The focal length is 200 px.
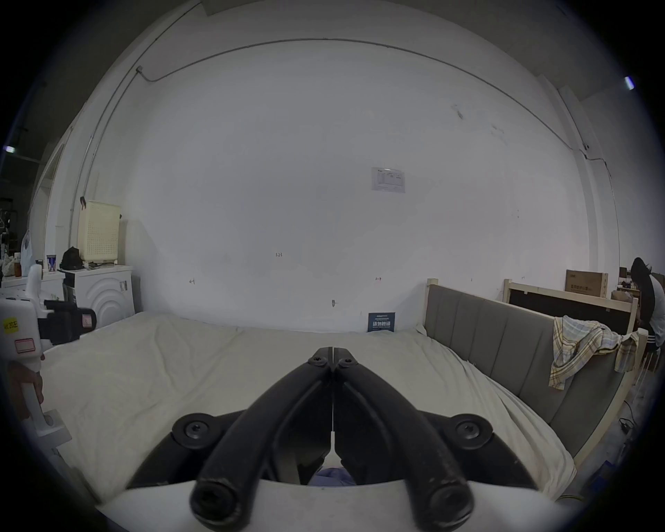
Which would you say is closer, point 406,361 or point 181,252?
point 406,361

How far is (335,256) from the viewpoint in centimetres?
117.2

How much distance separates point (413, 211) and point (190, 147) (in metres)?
1.73

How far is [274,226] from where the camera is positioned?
1.15 meters

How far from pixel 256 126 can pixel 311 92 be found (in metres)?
0.50

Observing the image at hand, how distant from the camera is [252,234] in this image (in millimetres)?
1146

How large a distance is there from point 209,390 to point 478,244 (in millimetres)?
1760

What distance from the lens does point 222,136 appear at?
1.10 m

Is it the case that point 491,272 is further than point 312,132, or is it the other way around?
point 491,272

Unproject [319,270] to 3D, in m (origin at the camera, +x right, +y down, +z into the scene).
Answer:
(-0.080, 0.026, 1.171)

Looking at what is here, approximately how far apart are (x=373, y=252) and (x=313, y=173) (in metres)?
0.62

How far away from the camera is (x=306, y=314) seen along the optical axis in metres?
1.18

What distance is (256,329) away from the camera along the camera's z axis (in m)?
1.09

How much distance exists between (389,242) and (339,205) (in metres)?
0.38

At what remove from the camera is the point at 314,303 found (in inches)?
46.34

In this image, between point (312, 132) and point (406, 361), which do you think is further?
point (312, 132)

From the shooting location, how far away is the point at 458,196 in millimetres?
1188

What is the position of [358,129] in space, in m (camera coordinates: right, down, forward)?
(0.177, -0.939, 1.135)

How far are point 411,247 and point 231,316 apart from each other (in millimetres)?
1250

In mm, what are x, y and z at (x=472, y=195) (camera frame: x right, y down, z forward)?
(1070, -537, 1193)

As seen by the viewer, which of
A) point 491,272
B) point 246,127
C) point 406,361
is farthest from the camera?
point 491,272

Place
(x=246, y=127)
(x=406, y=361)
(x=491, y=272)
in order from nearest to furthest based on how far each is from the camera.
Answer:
(x=406, y=361)
(x=246, y=127)
(x=491, y=272)

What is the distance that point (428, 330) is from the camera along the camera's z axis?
103.1cm
